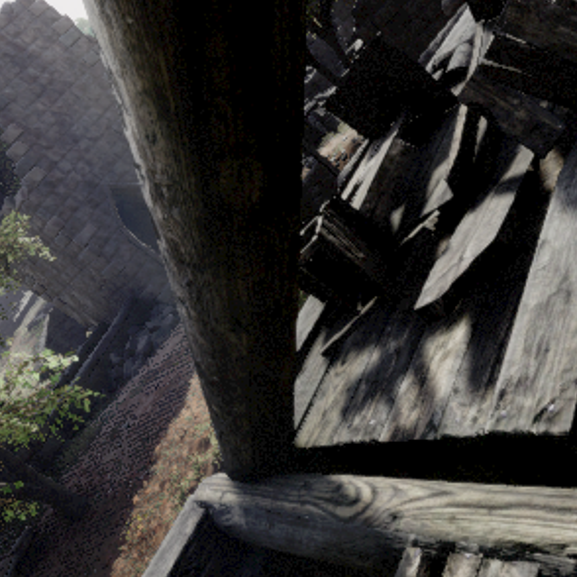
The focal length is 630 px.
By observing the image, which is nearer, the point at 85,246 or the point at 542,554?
the point at 542,554

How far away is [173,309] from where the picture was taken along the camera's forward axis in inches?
735

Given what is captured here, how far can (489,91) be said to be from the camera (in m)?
3.31

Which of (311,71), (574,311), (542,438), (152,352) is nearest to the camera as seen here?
(542,438)

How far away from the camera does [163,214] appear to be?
1.54 meters

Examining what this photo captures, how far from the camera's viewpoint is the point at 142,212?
2565 centimetres

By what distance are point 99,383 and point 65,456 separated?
3.94m

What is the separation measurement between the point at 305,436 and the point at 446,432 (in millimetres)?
1215

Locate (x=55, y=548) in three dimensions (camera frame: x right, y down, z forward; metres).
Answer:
(-4.12, 4.56, 11.51)

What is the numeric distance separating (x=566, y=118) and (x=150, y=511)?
8480mm

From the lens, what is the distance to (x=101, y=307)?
21.5 m

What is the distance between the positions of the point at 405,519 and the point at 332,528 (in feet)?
1.58

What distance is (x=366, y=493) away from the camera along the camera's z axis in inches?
109

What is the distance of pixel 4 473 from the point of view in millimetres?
15739

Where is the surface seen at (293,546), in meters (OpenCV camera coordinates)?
(0.02, 1.27, 3.22)

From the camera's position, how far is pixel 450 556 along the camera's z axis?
7.40ft

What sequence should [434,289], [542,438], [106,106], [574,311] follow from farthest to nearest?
[106,106]
[434,289]
[574,311]
[542,438]

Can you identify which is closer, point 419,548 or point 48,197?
point 419,548

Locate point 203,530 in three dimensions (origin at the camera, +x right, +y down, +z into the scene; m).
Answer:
(-0.53, 1.48, 3.99)

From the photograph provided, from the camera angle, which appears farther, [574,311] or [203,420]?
[203,420]

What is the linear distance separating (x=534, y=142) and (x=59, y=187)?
17140 mm

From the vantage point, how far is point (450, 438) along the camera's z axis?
9.19 feet

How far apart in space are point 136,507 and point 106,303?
38.4ft
